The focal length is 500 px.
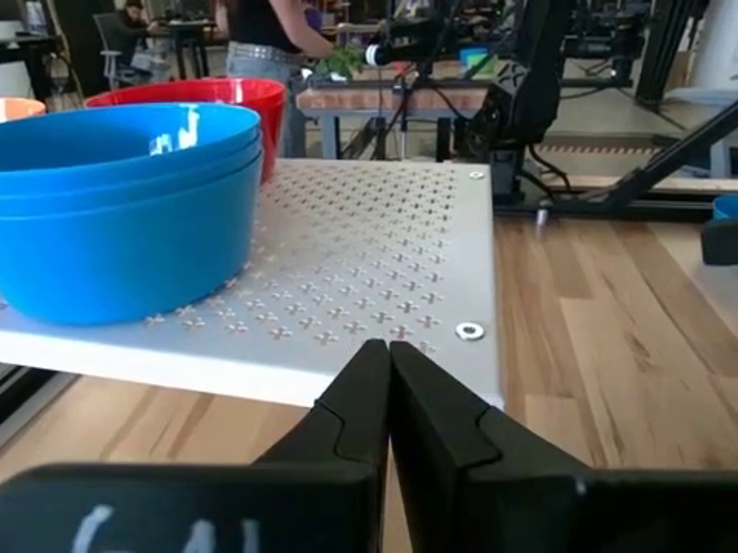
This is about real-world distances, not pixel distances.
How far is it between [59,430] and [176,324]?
0.793ft

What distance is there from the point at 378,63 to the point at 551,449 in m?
1.67

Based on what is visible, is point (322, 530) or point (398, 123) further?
point (398, 123)

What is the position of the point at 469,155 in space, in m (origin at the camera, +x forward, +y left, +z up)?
(0.668, -0.133, 0.160)

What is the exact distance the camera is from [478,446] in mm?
63

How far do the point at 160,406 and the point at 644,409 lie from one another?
34.9 centimetres

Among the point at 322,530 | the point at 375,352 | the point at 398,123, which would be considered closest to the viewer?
the point at 322,530

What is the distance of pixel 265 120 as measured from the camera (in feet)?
0.97

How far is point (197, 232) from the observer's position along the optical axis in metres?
0.17

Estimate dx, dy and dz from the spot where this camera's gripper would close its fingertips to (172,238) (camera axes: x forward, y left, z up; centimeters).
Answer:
(5.5, 7.2, 3.3)

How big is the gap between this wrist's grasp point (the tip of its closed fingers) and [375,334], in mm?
61

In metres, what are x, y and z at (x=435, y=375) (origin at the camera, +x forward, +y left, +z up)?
(0.087, -0.012, -0.017)

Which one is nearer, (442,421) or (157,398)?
(442,421)

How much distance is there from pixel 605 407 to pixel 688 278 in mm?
243

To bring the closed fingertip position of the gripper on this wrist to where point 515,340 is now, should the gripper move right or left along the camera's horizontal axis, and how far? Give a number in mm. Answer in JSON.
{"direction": "right", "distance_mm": 118}

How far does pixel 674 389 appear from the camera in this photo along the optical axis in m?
0.37

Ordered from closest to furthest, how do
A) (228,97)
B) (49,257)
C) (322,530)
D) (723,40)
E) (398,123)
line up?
(322,530) → (49,257) → (228,97) → (398,123) → (723,40)

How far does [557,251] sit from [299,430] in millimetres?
558

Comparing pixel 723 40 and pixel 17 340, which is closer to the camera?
pixel 17 340

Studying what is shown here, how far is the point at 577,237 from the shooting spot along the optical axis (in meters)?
0.61

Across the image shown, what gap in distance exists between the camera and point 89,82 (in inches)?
171.43

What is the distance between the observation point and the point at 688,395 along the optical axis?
36.6 cm

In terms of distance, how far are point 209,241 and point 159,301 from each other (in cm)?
2.8

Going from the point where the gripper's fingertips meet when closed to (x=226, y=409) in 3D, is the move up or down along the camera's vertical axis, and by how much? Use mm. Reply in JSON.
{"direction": "down", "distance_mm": 77}

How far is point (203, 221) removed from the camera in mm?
170

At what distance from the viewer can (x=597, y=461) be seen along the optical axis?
315mm

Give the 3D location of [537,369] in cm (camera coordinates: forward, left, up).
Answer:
(39.4, -13.1, -7.3)
